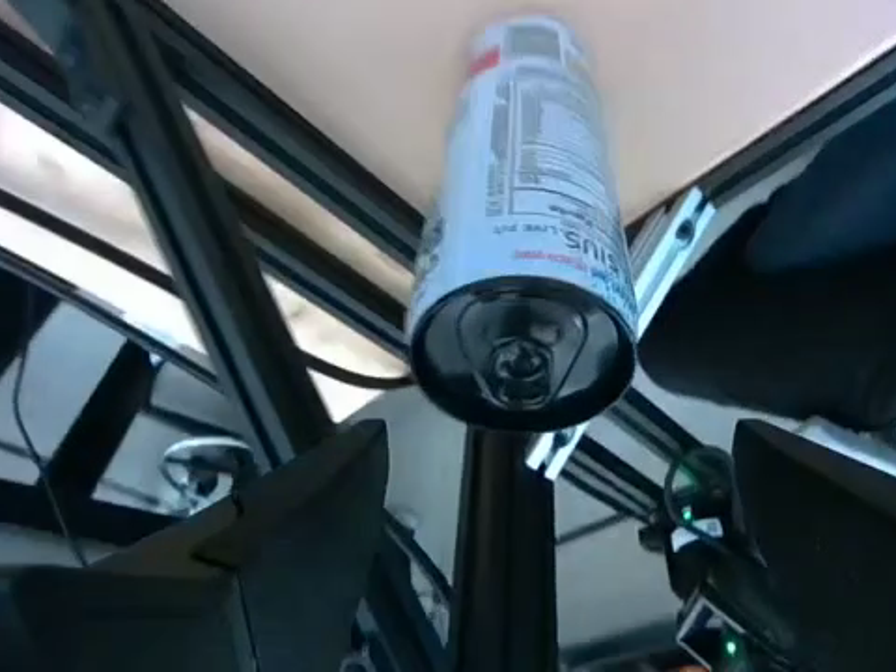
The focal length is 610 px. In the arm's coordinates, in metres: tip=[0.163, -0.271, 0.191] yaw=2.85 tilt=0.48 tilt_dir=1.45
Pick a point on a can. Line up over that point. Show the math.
Can: pixel (514, 363)
Where the gripper would land: (539, 322)
Offset right in the picture ~ -0.006 m
Offset up in the picture ~ -0.009 m
Picture right, in the arm's axes = (cos(yaw), sin(yaw)) = (cos(2.85), sin(2.85)) = (-0.958, 0.287)
Picture up, in the arm's axes = (-sin(yaw), cos(yaw)) = (-0.287, -0.958)
Move = offset right * picture right + offset up * picture up = -0.006 * (-0.958, 0.287) + (-0.009) * (-0.287, -0.958) = (0.008, 0.007) m
Goal = tip + move = (0.163, -0.271) + (0.008, 0.007) = (0.171, -0.264) m
Length of the move = sqrt(0.008**2 + 0.007**2) = 0.011 m
Lined up already (within 0.02 m)? 0.011 < 0.02, so yes
